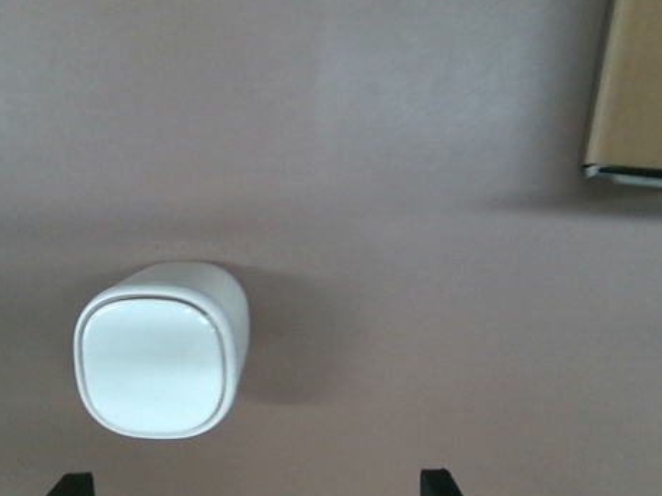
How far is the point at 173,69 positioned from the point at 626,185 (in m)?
0.440

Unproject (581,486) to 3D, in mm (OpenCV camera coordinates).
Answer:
(270, 258, 594)

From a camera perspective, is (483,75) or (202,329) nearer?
(202,329)

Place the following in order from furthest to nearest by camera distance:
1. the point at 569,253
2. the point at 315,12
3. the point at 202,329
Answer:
1. the point at 569,253
2. the point at 315,12
3. the point at 202,329

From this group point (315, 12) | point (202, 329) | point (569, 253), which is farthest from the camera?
point (569, 253)

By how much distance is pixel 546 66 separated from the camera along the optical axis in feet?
1.698

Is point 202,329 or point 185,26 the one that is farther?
point 185,26

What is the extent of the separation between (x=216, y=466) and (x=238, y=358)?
0.203 m

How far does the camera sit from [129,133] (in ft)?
1.719

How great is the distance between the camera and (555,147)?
53.1 cm

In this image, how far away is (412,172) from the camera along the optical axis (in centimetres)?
53.3

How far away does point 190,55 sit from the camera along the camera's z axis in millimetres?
512

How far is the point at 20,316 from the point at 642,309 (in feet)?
2.085

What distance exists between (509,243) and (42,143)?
46.6cm

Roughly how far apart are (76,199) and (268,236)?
0.194 meters

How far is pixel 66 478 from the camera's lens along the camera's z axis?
0.156 m

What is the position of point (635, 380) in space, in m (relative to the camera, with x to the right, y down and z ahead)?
(0.311, 0.137, 0.573)

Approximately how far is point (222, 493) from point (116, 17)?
502 mm

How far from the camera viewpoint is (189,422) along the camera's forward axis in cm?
43.5

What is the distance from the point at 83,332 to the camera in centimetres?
42.2

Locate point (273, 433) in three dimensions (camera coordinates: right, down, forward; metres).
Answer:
(-0.062, 0.201, 0.582)

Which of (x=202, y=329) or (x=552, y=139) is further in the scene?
(x=552, y=139)

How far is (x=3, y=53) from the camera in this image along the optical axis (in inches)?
20.08
